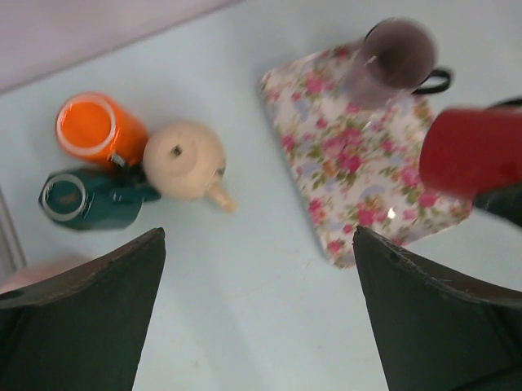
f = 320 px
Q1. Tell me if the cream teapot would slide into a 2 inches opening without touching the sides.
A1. nope

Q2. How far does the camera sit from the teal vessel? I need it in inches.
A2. 13.2

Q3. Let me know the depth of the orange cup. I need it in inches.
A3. 14.6

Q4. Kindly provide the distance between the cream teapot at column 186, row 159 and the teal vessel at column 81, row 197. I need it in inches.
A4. 4.6

